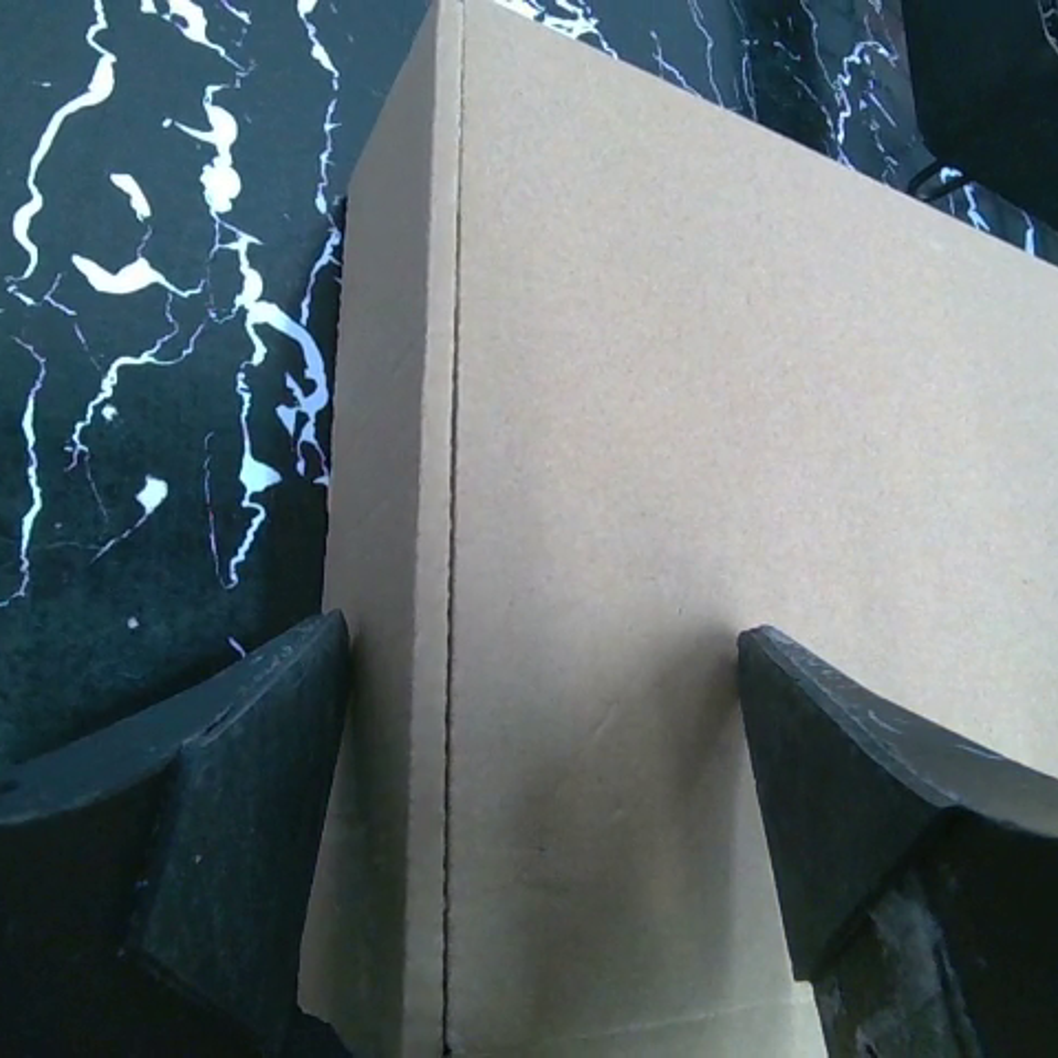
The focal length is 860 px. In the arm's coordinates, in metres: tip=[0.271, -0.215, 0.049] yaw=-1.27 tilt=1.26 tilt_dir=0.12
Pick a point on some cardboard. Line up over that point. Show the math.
Cardboard: at (682, 386)
Going straight down, the gripper lands at: (545, 648)
Offset right in the picture ≈ 0.021 m
Offset up in the picture ≈ 0.050 m
Picture right, in the arm's axes = (cos(yaw), sin(yaw)) = (cos(-1.27), sin(-1.27)) = (0.296, -0.955)
Picture up, in the arm's axes = (-sin(yaw), cos(yaw)) = (0.955, 0.296)
Move = offset right · picture right + offset up · picture up = 0.021 · (0.296, -0.955) + 0.050 · (0.955, 0.296) = (0.054, -0.005) m
New position = tip + move = (0.271, -0.215) + (0.054, -0.005) = (0.325, -0.220) m
Distance to move = √(0.054² + (-0.005)²) = 0.054 m
Lined up already (within 0.02 m)? 0.054 ≥ 0.02, so no
